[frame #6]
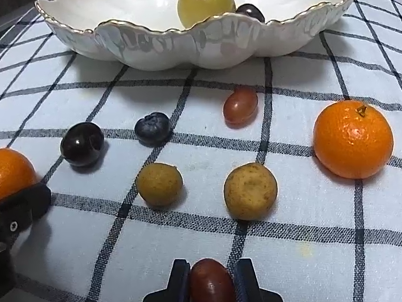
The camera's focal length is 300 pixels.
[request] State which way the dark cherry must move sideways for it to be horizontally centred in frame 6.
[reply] right
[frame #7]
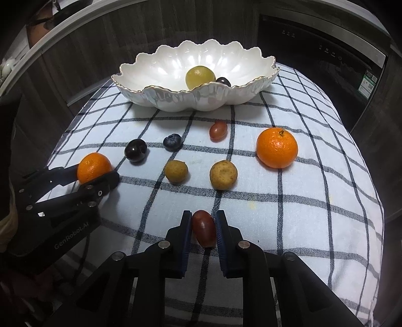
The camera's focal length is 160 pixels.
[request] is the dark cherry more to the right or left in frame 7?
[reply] left
